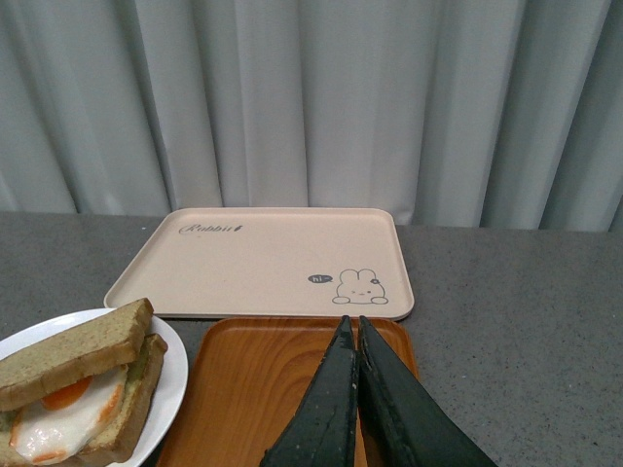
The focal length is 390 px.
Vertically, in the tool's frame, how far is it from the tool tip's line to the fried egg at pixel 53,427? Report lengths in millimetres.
down 198
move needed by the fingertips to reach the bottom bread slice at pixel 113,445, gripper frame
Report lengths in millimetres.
left 152, down 199, forward 89
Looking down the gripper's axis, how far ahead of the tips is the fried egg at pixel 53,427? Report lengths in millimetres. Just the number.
102
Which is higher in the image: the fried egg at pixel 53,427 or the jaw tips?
the jaw tips
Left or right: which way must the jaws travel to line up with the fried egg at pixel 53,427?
left
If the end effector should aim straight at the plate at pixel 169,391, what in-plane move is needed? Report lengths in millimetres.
left 133, down 216
